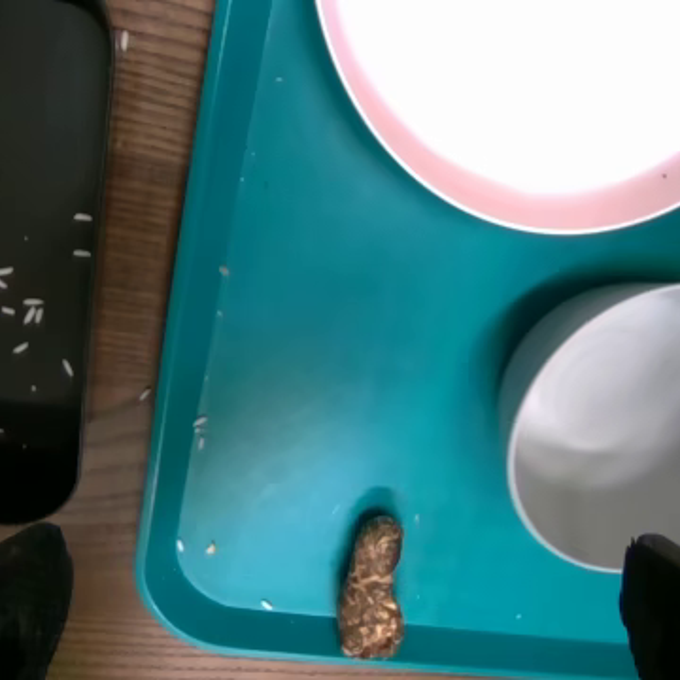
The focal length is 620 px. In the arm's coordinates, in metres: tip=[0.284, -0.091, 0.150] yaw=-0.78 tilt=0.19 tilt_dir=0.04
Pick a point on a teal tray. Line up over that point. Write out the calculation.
Teal tray: pixel (357, 299)
Spot straight below the gripper: (296, 304)
Error right in the picture ~ 0.024 m
Error up in the picture ~ 0.001 m
Picture right, in the arm's axes = (cos(yaw), sin(yaw)) = (cos(-0.78), sin(-0.78)) = (0.711, -0.703)
Picture up, in the arm's axes = (-sin(yaw), cos(yaw)) = (0.703, 0.711)
Move = error right * picture right + error up * picture up = 0.024 * (0.711, -0.703) + 0.001 * (0.703, 0.711) = (0.018, -0.016) m
New position = tip + move = (0.284, -0.091) + (0.018, -0.016) = (0.302, -0.107) m
Length of the move = sqrt(0.018**2 + (-0.016)**2) = 0.024 m
Lined up before the move (within 0.02 m)? 0.024 >= 0.02, so no
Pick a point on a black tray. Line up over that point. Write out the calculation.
Black tray: pixel (21, 133)
Spot straight below the gripper: (296, 304)
Error right in the picture ~ -0.094 m
Error up in the picture ~ 0.063 m
Picture right, in the arm's axes = (cos(yaw), sin(yaw)) = (cos(-0.78), sin(-0.78)) = (0.711, -0.703)
Picture up, in the arm's axes = (-sin(yaw), cos(yaw)) = (0.703, 0.711)
Move = error right * picture right + error up * picture up = -0.094 * (0.711, -0.703) + 0.063 * (0.703, 0.711) = (-0.023, 0.111) m
New position = tip + move = (0.284, -0.091) + (-0.023, 0.111) = (0.261, 0.020) m
Length of the move = sqrt((-0.023)**2 + 0.111**2) = 0.113 m
Lined up before the move (within 0.02 m)? 0.113 >= 0.02, so no
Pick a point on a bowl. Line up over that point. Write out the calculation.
Bowl: pixel (646, 378)
Spot straight below the gripper: (296, 304)
Error right in the picture ~ 0.150 m
Error up in the picture ~ -0.035 m
Picture right, in the arm's axes = (cos(yaw), sin(yaw)) = (cos(-0.78), sin(-0.78)) = (0.711, -0.703)
Picture up, in the arm's axes = (-sin(yaw), cos(yaw)) = (0.703, 0.711)
Move = error right * picture right + error up * picture up = 0.150 * (0.711, -0.703) + (-0.035) * (0.703, 0.711) = (0.082, -0.130) m
New position = tip + move = (0.284, -0.091) + (0.082, -0.130) = (0.366, -0.221) m
Length of the move = sqrt(0.082**2 + (-0.130)**2) = 0.154 m
Lined up before the move (within 0.02 m)? 0.154 >= 0.02, so no
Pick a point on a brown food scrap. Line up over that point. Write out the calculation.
Brown food scrap: pixel (371, 626)
Spot straight below the gripper: (296, 304)
Error right in the picture ~ 0.029 m
Error up in the picture ~ -0.142 m
Picture right, in the arm's axes = (cos(yaw), sin(yaw)) = (cos(-0.78), sin(-0.78)) = (0.711, -0.703)
Picture up, in the arm's axes = (-sin(yaw), cos(yaw)) = (0.703, 0.711)
Move = error right * picture right + error up * picture up = 0.029 * (0.711, -0.703) + (-0.142) * (0.703, 0.711) = (-0.079, -0.121) m
New position = tip + move = (0.284, -0.091) + (-0.079, -0.121) = (0.205, -0.212) m
Length of the move = sqrt((-0.079)**2 + (-0.121)**2) = 0.145 m
Lined up before the move (within 0.02 m)? 0.145 >= 0.02, so no
